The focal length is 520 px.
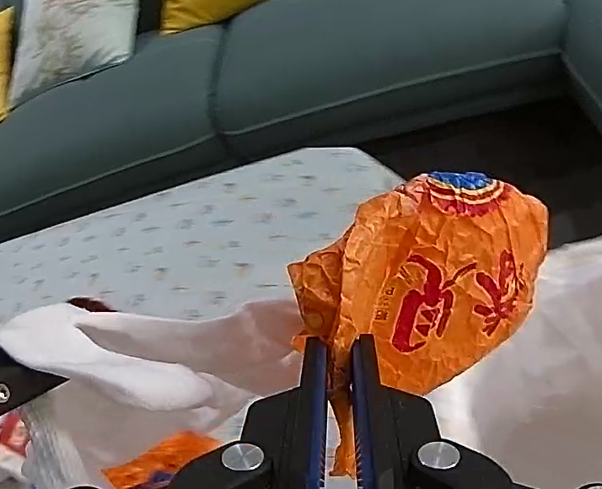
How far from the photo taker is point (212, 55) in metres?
1.068

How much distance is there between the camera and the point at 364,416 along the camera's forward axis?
96 mm

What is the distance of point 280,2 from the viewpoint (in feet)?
3.615

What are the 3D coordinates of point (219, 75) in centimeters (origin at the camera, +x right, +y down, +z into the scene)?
(-16.5, -33.3, 99.4)

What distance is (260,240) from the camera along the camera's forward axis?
530 millimetres

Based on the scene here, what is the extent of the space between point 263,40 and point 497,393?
84.2cm

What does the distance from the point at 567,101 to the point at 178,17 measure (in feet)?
3.346

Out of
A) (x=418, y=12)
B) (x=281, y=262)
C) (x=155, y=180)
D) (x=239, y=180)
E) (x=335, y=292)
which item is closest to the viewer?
(x=335, y=292)

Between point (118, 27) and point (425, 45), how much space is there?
2.475 feet

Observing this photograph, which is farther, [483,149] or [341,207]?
[483,149]

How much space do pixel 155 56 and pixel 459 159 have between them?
0.747 metres

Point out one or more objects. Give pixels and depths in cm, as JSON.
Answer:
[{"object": "crumpled orange wrapper", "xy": [440, 301], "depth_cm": 14.2}]

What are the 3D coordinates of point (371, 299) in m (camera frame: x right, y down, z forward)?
(0.019, 0.015, 0.139)

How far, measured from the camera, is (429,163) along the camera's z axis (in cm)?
119.5

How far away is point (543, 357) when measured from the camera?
42.1 centimetres

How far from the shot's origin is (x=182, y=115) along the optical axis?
97.4cm

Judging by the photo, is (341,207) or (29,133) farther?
(29,133)

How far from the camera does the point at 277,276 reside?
0.486m
